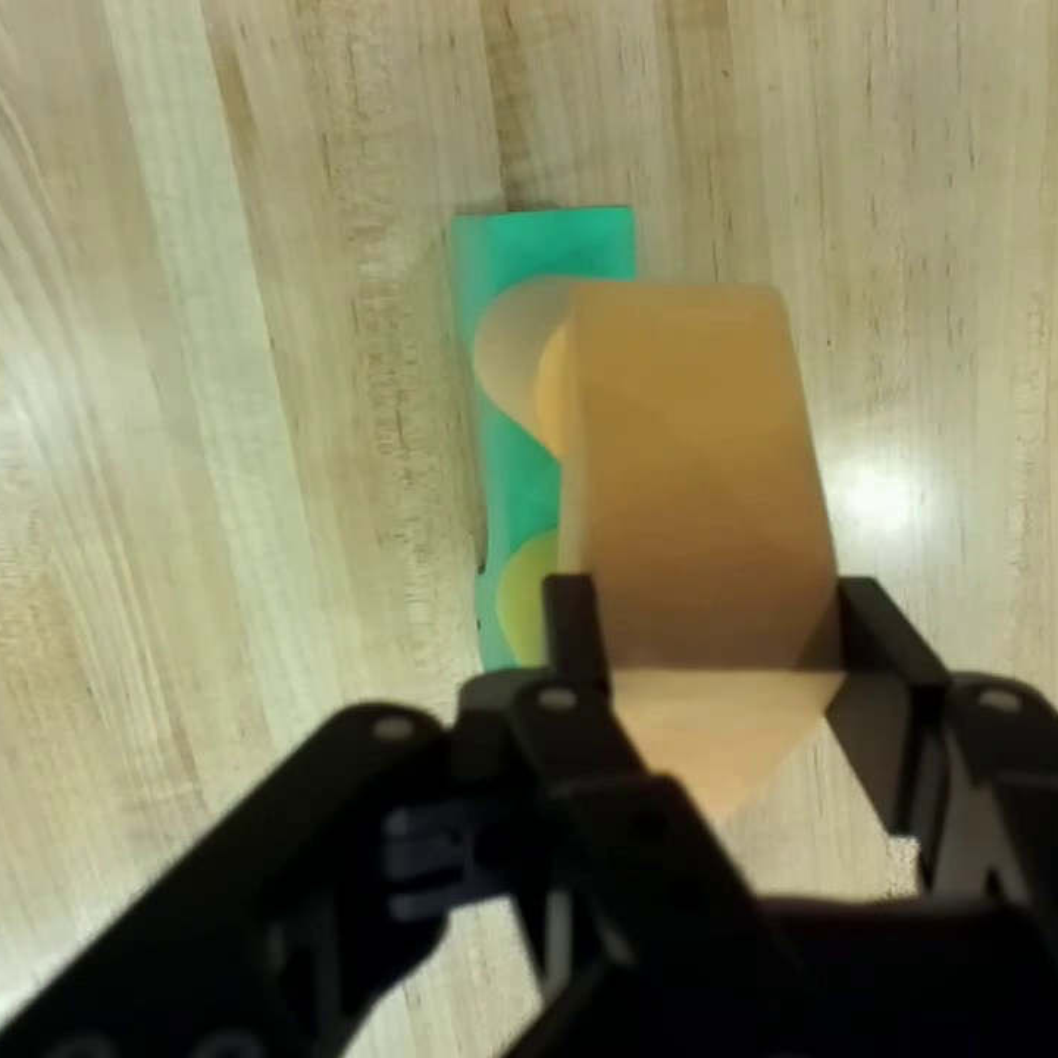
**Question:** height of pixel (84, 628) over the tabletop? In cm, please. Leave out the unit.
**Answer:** 0.0

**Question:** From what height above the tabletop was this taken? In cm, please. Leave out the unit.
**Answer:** 34.7

